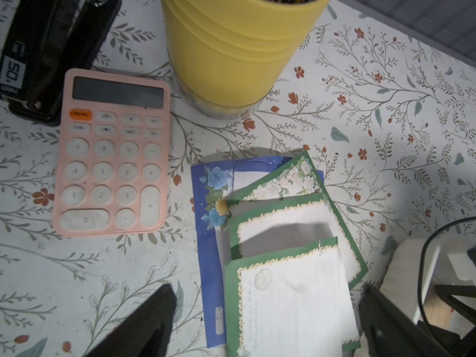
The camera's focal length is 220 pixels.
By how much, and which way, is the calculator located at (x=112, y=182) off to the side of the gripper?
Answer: Left 5.4 inches
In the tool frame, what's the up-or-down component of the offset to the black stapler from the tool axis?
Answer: Up 3.8 inches
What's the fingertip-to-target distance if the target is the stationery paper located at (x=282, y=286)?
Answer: Approximately 5.2 inches
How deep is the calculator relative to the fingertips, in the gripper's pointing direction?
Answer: Approximately 4.2 inches
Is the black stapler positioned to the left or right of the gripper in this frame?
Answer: Left
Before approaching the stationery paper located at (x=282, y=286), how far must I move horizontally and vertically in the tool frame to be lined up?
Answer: Right 0.6 inches; down 4.1 inches
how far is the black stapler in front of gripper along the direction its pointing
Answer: Approximately 5.3 inches
